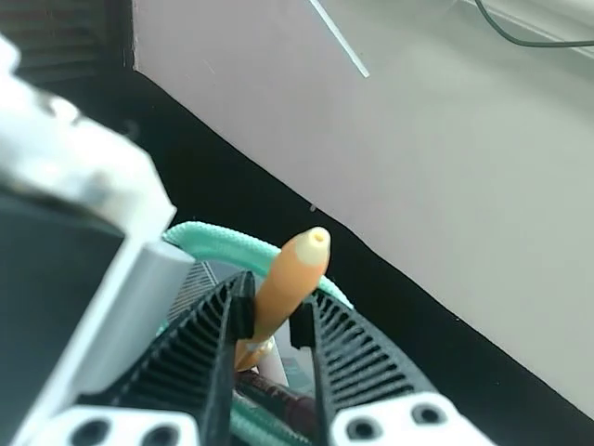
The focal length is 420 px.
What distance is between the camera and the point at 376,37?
30.6 centimetres

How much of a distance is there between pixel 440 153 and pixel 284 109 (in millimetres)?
162

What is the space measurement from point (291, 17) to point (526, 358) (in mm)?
346

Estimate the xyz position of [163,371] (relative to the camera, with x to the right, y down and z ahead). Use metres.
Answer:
(-0.030, 0.032, 0.090)

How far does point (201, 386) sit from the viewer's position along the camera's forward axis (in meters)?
0.088

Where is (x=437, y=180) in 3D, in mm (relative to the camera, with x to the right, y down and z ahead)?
(103, -33, 330)

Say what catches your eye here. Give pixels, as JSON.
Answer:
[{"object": "orange pen", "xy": [292, 265]}]

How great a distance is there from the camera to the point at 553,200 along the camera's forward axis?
27.9 cm

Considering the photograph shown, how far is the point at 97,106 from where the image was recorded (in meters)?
0.485

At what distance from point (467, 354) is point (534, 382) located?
6.0 centimetres

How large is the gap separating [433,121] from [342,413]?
26.9 centimetres

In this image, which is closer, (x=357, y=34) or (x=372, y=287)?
(x=357, y=34)

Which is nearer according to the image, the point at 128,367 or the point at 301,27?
the point at 128,367

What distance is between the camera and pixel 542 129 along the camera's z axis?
0.263 meters

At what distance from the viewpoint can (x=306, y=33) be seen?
346 millimetres

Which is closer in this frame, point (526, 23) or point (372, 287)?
point (526, 23)

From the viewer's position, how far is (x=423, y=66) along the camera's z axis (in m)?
0.294

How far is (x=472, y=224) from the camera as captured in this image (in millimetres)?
328
